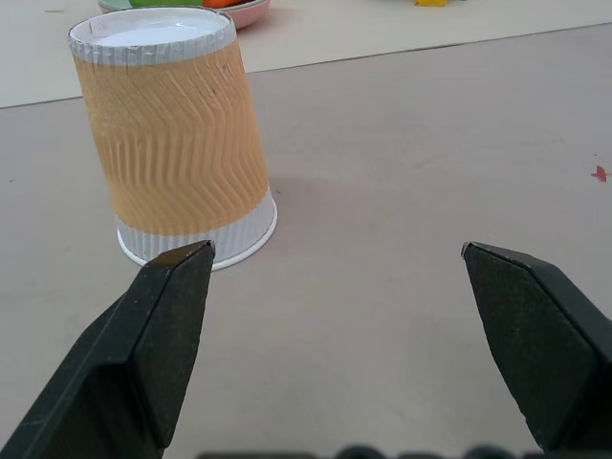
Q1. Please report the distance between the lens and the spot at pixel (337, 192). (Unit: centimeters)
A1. 19.7 cm

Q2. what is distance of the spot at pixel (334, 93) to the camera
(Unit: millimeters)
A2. 290 mm

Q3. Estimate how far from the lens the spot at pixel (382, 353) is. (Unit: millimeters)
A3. 127 mm

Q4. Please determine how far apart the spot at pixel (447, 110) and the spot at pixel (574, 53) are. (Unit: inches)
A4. 8.1 in

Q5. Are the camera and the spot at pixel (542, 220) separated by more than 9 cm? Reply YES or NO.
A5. YES

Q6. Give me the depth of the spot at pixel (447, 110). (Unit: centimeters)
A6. 26.7 cm

